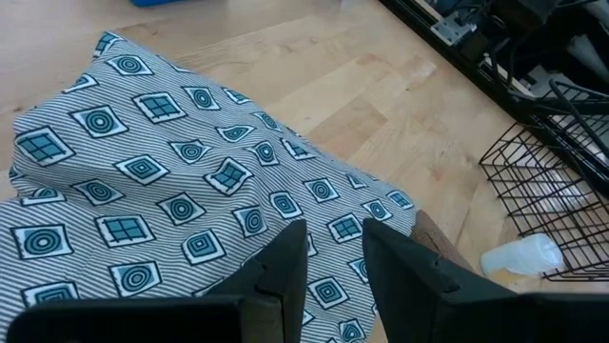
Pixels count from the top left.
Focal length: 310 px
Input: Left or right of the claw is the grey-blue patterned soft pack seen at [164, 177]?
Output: It's left for the grey-blue patterned soft pack seen at [164, 177].
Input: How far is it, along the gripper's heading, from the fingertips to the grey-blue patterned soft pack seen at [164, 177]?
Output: About 47mm, forward only.
